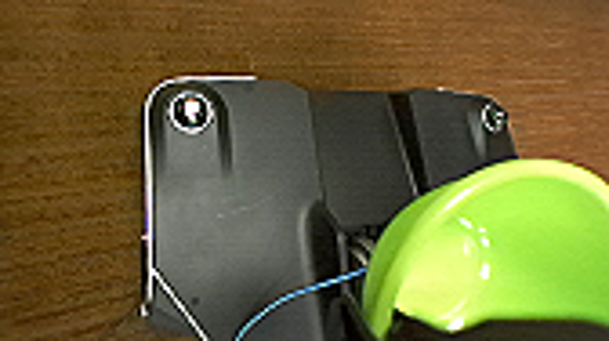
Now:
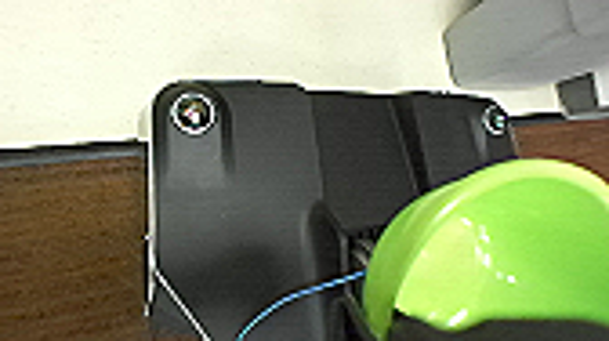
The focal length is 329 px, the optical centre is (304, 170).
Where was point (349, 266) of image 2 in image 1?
[349, 266]
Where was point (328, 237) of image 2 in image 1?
[325, 236]
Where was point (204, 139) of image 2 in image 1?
[201, 139]
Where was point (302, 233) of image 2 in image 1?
[300, 232]
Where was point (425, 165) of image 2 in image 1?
[423, 163]
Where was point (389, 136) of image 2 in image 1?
[387, 133]
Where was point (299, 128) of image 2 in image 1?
[296, 127]
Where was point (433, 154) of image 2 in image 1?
[430, 152]
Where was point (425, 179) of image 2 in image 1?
[423, 177]
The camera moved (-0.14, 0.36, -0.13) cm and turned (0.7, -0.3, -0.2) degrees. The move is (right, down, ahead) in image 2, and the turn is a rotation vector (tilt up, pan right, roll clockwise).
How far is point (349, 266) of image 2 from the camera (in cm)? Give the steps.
In image 1: (349, 266)
Lens distortion: small
Corrected for the turn = (349, 266) rotated by (-0.7, 0.3, 0.2) degrees = (351, 271)
Parallax in y = 271 - 266 = 5 px, too small to triangulate
Depth: about 40.0 cm
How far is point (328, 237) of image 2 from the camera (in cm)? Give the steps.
In image 1: (325, 236)
Lens distortion: small
Corrected for the turn = (325, 236) rotated by (-0.7, 0.3, 0.2) degrees = (327, 240)
Parallax in y = 240 - 237 = 3 px, too small to triangulate
Depth: about 43.1 cm
